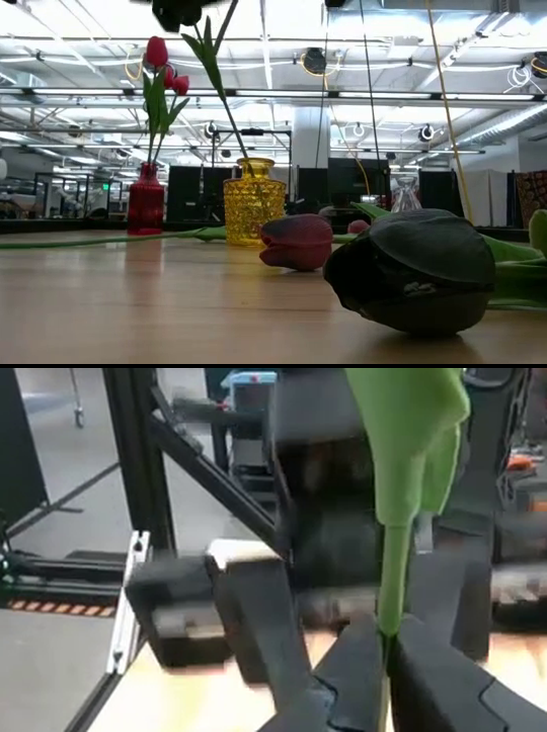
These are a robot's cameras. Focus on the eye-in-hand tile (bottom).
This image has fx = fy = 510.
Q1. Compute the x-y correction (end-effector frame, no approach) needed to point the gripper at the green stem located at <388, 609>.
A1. left: 0.0 inches / up: 0.4 inches

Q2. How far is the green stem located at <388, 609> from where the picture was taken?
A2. 3.9 inches

